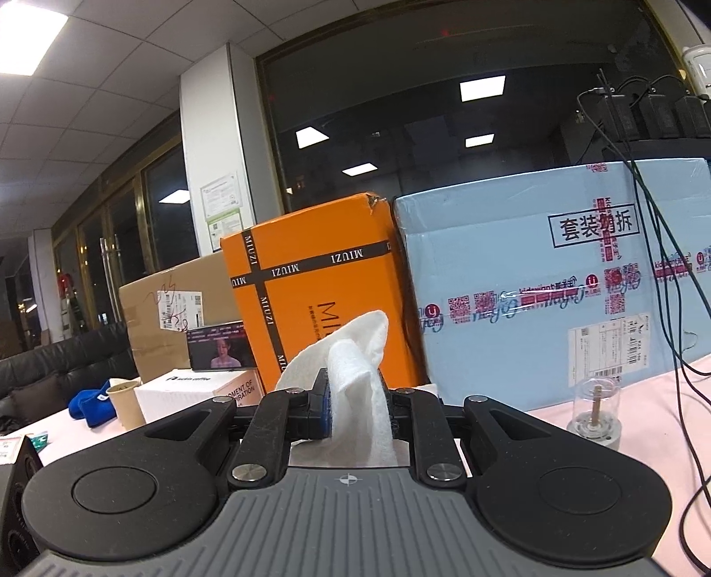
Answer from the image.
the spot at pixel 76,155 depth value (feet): 7.4
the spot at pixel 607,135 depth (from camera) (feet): 1.0
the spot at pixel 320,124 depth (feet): 8.9
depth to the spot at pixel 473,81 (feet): 8.4
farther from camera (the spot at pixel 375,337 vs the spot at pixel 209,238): spot at pixel 209,238
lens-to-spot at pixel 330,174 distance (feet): 9.9
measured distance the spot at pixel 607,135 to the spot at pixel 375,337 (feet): 1.4
